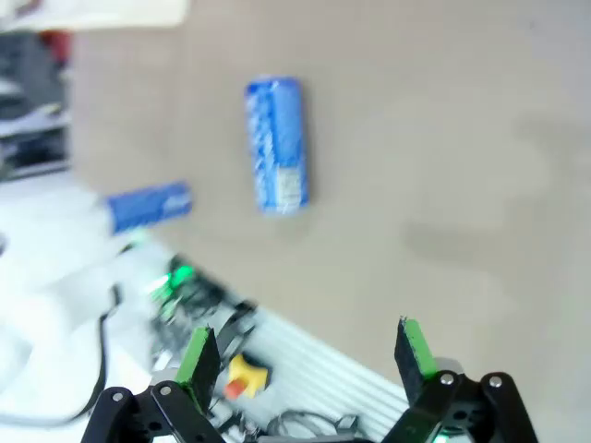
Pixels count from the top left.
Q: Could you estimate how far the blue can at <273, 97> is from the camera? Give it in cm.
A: Around 29.8 centimetres.
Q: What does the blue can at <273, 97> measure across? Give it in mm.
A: 52 millimetres, roughly.
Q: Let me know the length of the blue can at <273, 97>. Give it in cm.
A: 13.1 centimetres, roughly.
